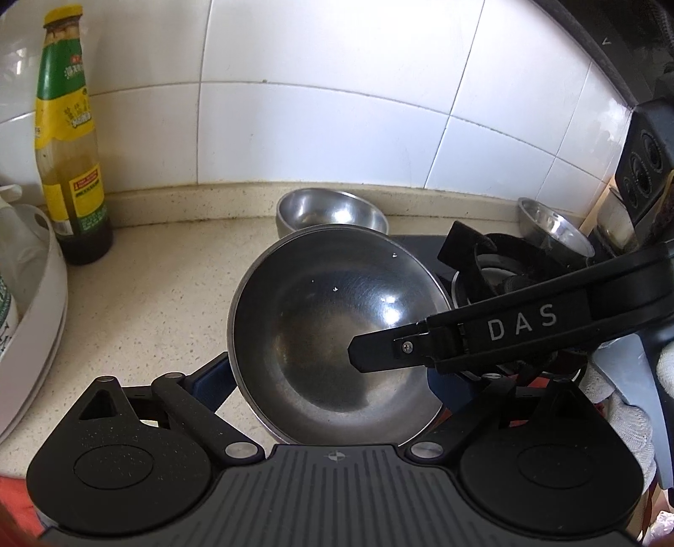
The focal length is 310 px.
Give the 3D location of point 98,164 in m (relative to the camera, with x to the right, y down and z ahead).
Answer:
(-0.235, -0.118, 0.229)

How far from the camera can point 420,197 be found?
45.0 cm

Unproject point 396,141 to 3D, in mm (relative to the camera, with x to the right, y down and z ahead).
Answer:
(81, -191, 387)

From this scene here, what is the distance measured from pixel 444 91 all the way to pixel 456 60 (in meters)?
0.049

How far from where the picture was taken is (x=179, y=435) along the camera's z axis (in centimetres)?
6.0

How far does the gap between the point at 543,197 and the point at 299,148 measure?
0.554 metres

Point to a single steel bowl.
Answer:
(333, 211)

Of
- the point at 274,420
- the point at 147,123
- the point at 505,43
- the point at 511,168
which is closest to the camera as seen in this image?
the point at 274,420

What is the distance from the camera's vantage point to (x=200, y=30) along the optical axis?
0.214m

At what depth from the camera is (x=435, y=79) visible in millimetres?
333

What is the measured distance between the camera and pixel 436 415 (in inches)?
5.42

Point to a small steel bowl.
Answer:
[552, 227]

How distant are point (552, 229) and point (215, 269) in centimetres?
60.0

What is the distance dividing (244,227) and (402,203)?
0.751 ft

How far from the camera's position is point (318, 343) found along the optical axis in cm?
16.8

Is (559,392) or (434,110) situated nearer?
(559,392)

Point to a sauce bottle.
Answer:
[72,139]

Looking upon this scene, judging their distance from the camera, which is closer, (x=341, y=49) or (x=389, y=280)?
(x=389, y=280)

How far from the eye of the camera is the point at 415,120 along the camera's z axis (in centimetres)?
37.1

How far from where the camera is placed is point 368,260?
17.5 centimetres

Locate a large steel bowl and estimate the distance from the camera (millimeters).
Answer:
(333,337), 172 millimeters
